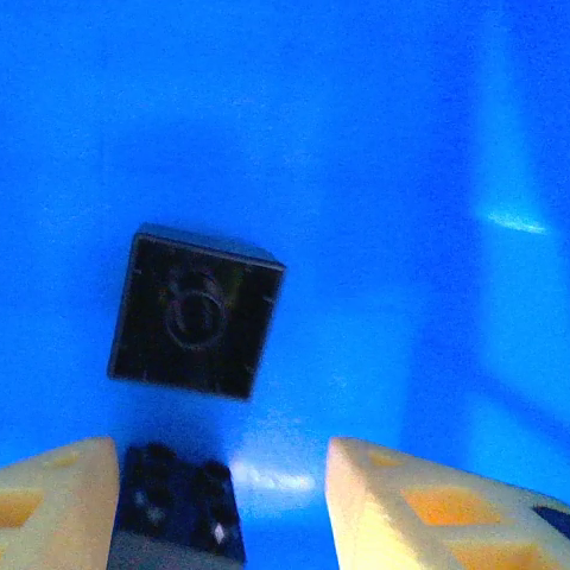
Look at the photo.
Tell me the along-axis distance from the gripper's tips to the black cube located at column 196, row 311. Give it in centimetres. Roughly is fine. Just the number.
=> 2
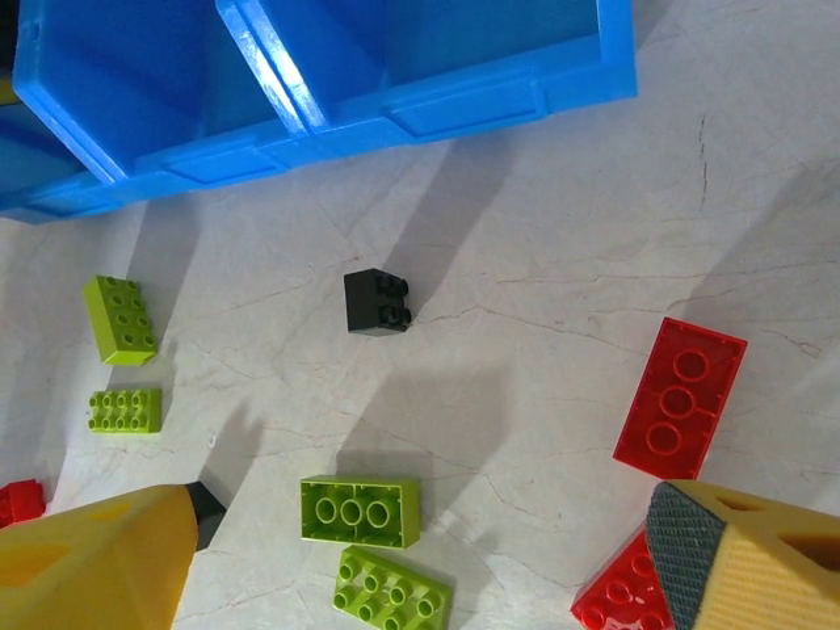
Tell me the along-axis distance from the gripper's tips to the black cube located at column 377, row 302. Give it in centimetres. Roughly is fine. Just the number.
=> 17
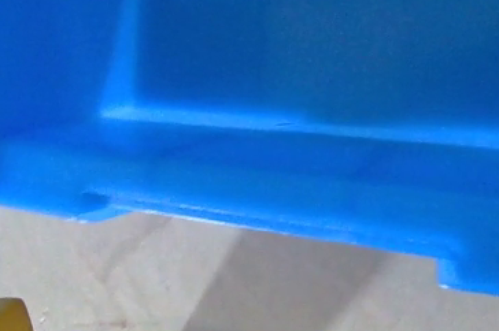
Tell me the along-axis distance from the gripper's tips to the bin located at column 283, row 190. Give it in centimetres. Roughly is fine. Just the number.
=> 1
